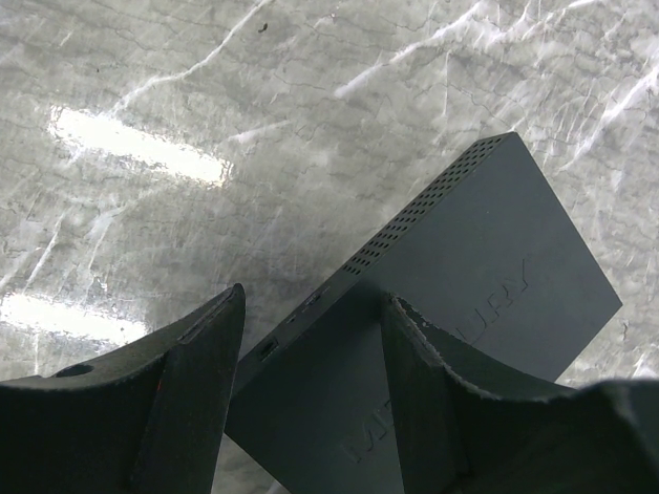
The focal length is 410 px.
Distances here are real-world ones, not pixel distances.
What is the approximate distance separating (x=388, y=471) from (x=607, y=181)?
0.18 metres

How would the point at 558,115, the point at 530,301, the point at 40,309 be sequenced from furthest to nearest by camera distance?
the point at 558,115
the point at 530,301
the point at 40,309

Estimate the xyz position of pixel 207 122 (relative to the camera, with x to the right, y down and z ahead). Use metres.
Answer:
(-0.046, -0.047, 0.154)

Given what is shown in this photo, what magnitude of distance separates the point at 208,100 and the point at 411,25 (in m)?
0.09

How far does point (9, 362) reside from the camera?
142 millimetres

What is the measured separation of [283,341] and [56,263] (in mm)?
85

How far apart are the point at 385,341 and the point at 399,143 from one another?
0.280 feet

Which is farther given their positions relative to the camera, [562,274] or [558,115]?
[558,115]

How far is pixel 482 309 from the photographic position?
16.8 cm

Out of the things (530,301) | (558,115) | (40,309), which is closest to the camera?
(40,309)

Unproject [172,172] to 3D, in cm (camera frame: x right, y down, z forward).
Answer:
(-5.8, -2.8, 15.2)

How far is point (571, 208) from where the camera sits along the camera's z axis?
20.6 centimetres

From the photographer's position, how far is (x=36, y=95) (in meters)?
0.14

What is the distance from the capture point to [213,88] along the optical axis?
0.15 metres

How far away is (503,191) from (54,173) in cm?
16.7

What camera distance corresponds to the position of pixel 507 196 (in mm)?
166

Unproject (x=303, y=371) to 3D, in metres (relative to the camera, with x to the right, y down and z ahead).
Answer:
(-0.009, 0.045, 0.147)

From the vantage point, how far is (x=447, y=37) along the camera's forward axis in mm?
179

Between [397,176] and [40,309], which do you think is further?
[397,176]

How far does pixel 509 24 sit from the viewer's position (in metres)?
0.19

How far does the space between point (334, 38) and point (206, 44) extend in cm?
5.0

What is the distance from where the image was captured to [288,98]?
0.531 ft

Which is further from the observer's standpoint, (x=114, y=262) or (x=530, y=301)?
(x=530, y=301)
